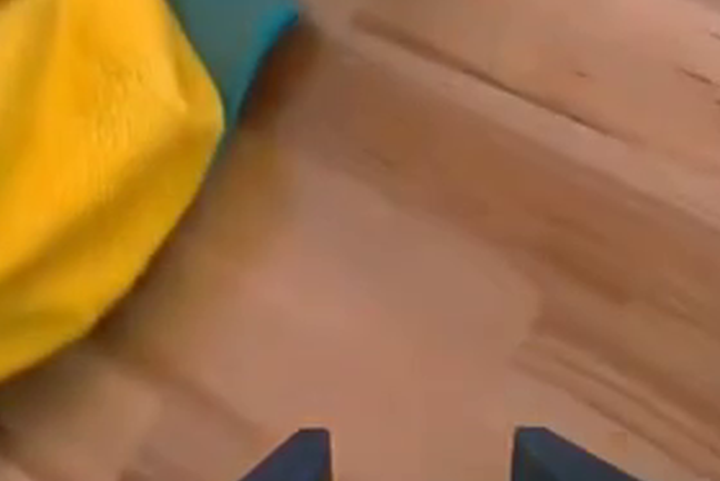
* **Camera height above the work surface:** 23.7 cm.
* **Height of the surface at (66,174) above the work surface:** 5.8 cm.
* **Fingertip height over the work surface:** 12.7 cm.
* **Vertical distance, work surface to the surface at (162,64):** 5.0 cm.
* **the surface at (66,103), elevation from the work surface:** 6.4 cm.
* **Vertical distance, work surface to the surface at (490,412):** 0.0 cm.
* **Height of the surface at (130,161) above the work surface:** 4.9 cm.
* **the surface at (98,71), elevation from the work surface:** 6.1 cm.
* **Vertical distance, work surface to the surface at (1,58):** 8.0 cm.
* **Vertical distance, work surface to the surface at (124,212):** 3.8 cm.
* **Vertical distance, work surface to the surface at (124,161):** 5.0 cm.
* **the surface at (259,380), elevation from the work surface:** 0.0 cm.
